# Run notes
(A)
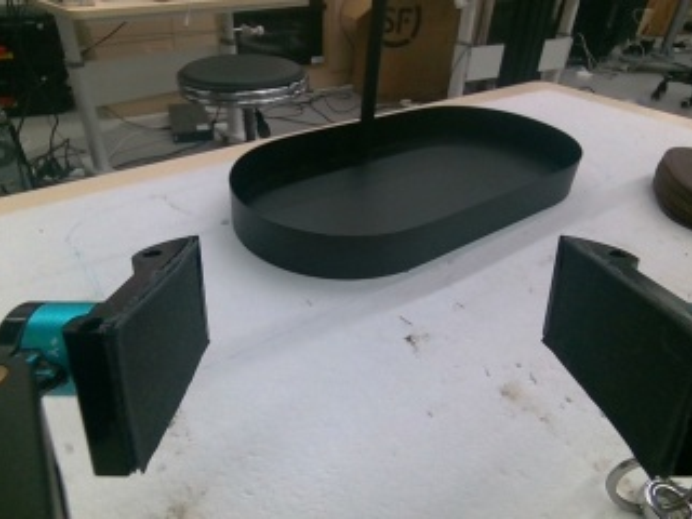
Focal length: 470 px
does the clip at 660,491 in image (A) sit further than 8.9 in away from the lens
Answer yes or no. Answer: No.
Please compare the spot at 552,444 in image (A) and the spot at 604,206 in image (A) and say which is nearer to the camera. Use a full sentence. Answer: Comparing how far the spot at 552,444 in image (A) and the spot at 604,206 in image (A) are from the camera, the nearer is the spot at 552,444 in image (A).
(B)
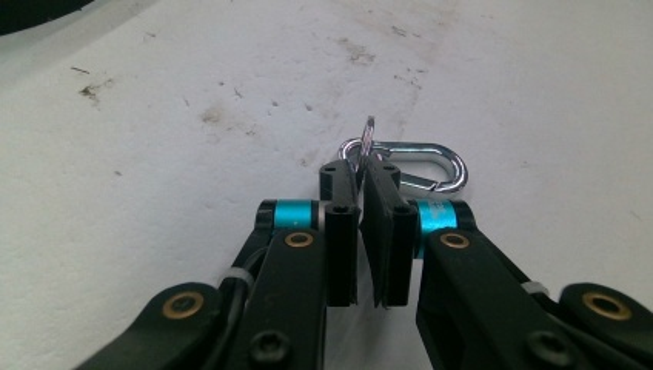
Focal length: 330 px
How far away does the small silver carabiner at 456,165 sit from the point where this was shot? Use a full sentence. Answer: The estimated depth of the small silver carabiner at 456,165 from the camera is 5.1 in.
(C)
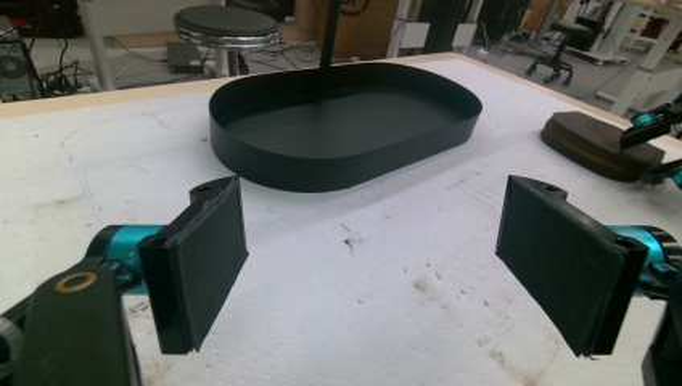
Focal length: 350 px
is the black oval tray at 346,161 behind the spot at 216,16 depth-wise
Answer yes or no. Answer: No.
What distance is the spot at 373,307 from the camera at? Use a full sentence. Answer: The distance from the camera to the spot at 373,307 is 7.2 in.
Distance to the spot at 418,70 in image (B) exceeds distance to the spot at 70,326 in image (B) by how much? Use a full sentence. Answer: The depth gap between the spot at 70,326 in image (B) and the farther spot at 418,70 in image (B) is 2.8 in.
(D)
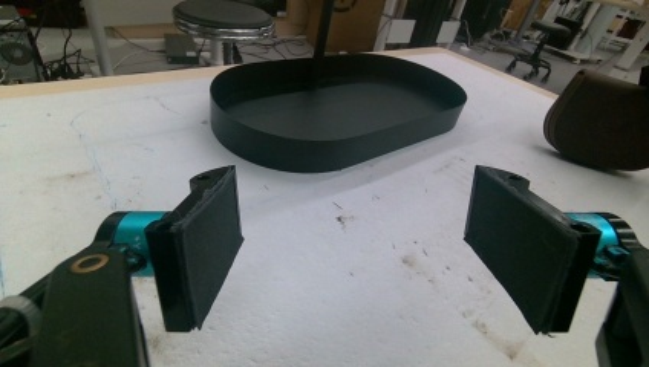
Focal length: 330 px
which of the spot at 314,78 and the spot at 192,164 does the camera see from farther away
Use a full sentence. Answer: Of the spot at 314,78 and the spot at 192,164, the one with the larger depth is the spot at 314,78.
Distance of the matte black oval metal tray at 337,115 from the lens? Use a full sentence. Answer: In camera coordinates, the matte black oval metal tray at 337,115 has a depth of 13.5 in.
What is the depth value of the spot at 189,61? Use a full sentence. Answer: The spot at 189,61 has a depth from the camera of 76.4 in.
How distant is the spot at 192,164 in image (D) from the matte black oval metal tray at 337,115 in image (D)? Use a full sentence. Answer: The straight-line distance between the matte black oval metal tray at 337,115 in image (D) and the spot at 192,164 in image (D) is 6.4 in.
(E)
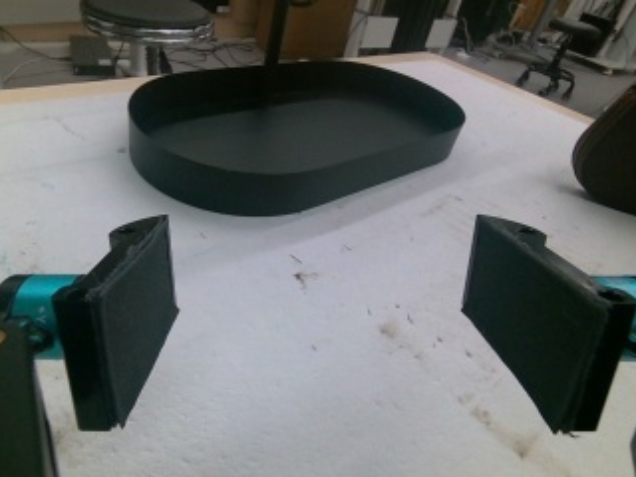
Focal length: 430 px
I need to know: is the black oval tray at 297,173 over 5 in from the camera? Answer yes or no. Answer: Yes.
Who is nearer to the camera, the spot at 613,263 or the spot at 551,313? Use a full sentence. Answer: Of the spot at 613,263 and the spot at 551,313, the camera is closer to the spot at 551,313.
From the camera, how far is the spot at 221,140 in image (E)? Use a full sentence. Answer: The distance from the camera to the spot at 221,140 in image (E) comes out to 12.3 in.
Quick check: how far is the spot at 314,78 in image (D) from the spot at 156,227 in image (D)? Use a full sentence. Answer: The segment joining the spot at 314,78 in image (D) and the spot at 156,227 in image (D) has a length of 13.3 in.
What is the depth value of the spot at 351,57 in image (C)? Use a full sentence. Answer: In camera coordinates, the spot at 351,57 in image (C) has a depth of 100.4 in.
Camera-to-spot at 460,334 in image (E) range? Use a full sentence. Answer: The camera is separated from the spot at 460,334 in image (E) by 8.5 in.
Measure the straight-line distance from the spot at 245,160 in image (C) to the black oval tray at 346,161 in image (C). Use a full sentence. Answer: In the real scene, the spot at 245,160 in image (C) and the black oval tray at 346,161 in image (C) are separated by 2.8 in, point to point.
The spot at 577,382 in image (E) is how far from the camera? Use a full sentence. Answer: The camera is separated from the spot at 577,382 in image (E) by 3.0 in.
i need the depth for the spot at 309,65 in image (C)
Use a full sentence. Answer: In camera coordinates, the spot at 309,65 in image (C) has a depth of 94.4 in.
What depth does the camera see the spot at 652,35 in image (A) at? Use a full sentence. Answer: From the look of it, the spot at 652,35 in image (A) is 136.9 in from the camera.
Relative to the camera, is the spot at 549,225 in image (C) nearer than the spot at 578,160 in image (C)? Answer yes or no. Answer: Yes.
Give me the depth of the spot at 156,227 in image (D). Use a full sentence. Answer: Relative to the camera, the spot at 156,227 in image (D) sits at a depth of 2.8 in.
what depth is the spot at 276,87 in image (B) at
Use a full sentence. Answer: The z-distance from the camera to the spot at 276,87 in image (B) is 5.7 in.
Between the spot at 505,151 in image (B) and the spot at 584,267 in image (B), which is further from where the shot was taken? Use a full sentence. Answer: Depth comparison of the spot at 584,267 in image (B) and the spot at 505,151 in image (B): the farther is the spot at 505,151 in image (B).
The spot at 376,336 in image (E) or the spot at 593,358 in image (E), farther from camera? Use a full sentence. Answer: Measured from the camera, the farther of the spot at 376,336 in image (E) and the spot at 593,358 in image (E) is the spot at 376,336 in image (E).
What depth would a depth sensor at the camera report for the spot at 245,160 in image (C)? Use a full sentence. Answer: The camera sees the spot at 245,160 in image (C) at a depth of 9.6 in.
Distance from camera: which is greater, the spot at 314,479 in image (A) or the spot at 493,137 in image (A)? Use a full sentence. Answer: Of the spot at 314,479 in image (A) and the spot at 493,137 in image (A), the one farther from the camera is the spot at 493,137 in image (A).
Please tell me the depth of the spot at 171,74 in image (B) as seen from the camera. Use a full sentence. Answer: The depth at the spot at 171,74 in image (B) is 5.6 in.
